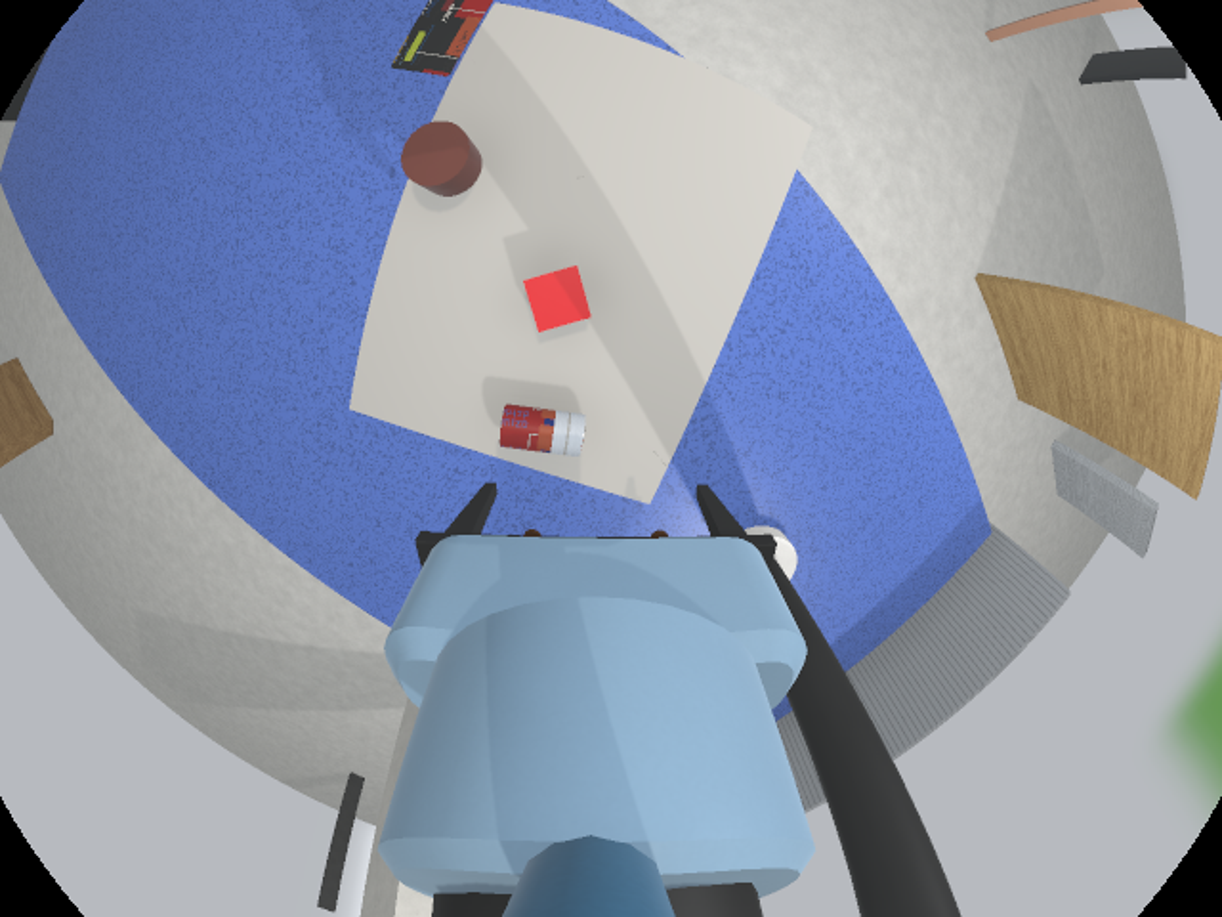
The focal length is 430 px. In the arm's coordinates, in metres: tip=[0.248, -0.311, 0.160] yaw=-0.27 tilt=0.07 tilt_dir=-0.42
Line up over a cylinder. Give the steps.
Cylinder: pixel (442, 159)
Where the gripper would land: (582, 378)
Gap right in the image ≈ -0.094 m
Gap up in the image ≈ 0.162 m
Image right, in the arm's axes = (cos(yaw), sin(yaw)) = (cos(-0.27), sin(-0.27)) = (0.964, -0.267)
Image up, in the arm's axes = (-sin(yaw), cos(yaw)) = (0.267, 0.964)
Move = gap right × image right + gap up × image up = -0.094 × (0.964, -0.267) + 0.162 × (0.267, 0.964) = (-0.047, 0.181) m
New position = tip + move = (0.248, -0.311) + (-0.047, 0.181) = (0.201, -0.130) m
Length of the move = √((-0.047)² + 0.181²) = 0.187 m
Already lined up (within 0.02 m)? 0.187 ≥ 0.02, so no
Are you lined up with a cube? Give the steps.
Cube: pixel (558, 298)
Where the gripper would land: (582, 378)
Gap right in the image ≈ -0.018 m
Gap up in the image ≈ 0.064 m
Image right, in the arm's axes = (cos(yaw), sin(yaw)) = (cos(-0.27), sin(-0.27)) = (0.964, -0.267)
Image up, in the arm's axes = (-sin(yaw), cos(yaw)) = (0.267, 0.964)
Move = gap right × image right + gap up × image up = -0.018 × (0.964, -0.267) + 0.064 × (0.267, 0.964) = (0.000, 0.067) m
New position = tip + move = (0.248, -0.311) + (0.000, 0.067) = (0.248, -0.244) m
Length of the move = √(0.000² + 0.067²) = 0.067 m
Lined up (within 0.02 m)? 0.067 ≥ 0.02, so no
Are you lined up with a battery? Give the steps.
Battery: pixel (543, 430)
Where the gripper would land: (582, 378)
Gap right in the image ≈ -0.030 m
Gap up in the image ≈ -0.030 m
Image right, in the arm's axes = (cos(yaw), sin(yaw)) = (cos(-0.27), sin(-0.27)) = (0.964, -0.267)
Image up, in the arm's axes = (-sin(yaw), cos(yaw)) = (0.267, 0.964)
Move = gap right × image right + gap up × image up = -0.030 × (0.964, -0.267) + (-0.030) × (0.267, 0.964) = (-0.037, -0.021) m
New position = tip + move = (0.248, -0.311) + (-0.037, -0.021) = (0.211, -0.332) m
Length of the move = √((-0.037)² + (-0.021)²) = 0.043 m
Lined up (within 0.02 m)? 0.043 ≥ 0.02, so no
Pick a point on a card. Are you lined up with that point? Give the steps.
Card: pixel (440, 35)
Where the gripper would land: (582, 378)
Gap right in the image ≈ -0.116 m
Gap up in the image ≈ 0.292 m
Image right, in the arm's axes = (cos(yaw), sin(yaw)) = (cos(-0.27), sin(-0.27)) = (0.964, -0.267)
Image up, in the arm's axes = (-sin(yaw), cos(yaw)) = (0.267, 0.964)
Move = gap right × image right + gap up × image up = -0.116 × (0.964, -0.267) + 0.292 × (0.267, 0.964) = (-0.034, 0.312) m
New position = tip + move = (0.248, -0.311) + (-0.034, 0.312) = (0.214, 0.001) m
Length of the move = √((-0.034)² + 0.312²) = 0.314 m
Lined up (within 0.02 m)? 0.314 ≥ 0.02, so no
